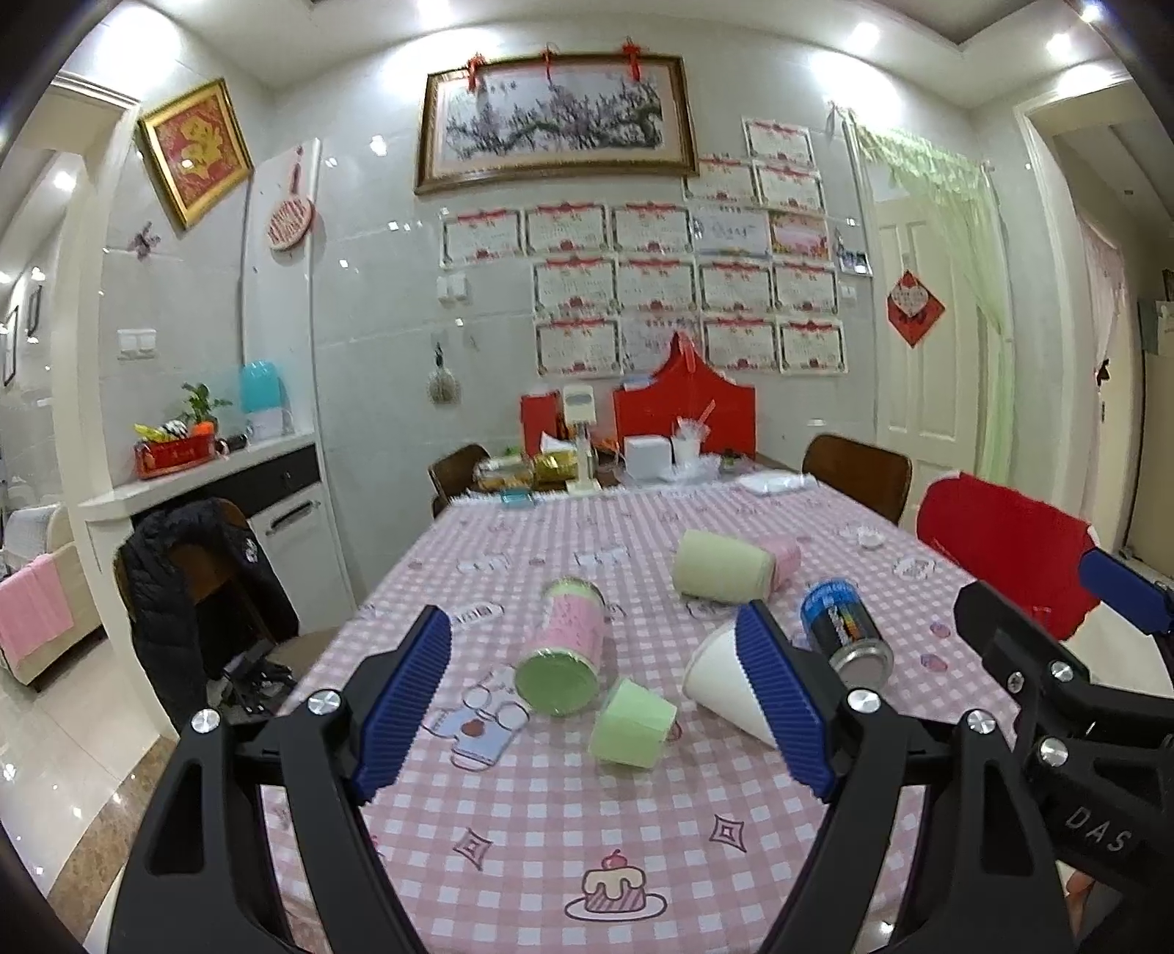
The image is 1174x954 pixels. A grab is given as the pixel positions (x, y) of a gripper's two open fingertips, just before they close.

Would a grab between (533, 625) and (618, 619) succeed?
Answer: Yes

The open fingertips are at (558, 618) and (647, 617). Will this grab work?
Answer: No

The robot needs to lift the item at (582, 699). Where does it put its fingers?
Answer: [[532, 631], [619, 641]]

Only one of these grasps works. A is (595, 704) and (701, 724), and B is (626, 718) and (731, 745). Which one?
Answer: A

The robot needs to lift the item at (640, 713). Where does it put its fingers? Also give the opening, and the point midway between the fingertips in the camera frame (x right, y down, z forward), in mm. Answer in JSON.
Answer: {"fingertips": [[579, 732], [691, 731]], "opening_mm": 78, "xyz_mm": [31, 167, 279]}

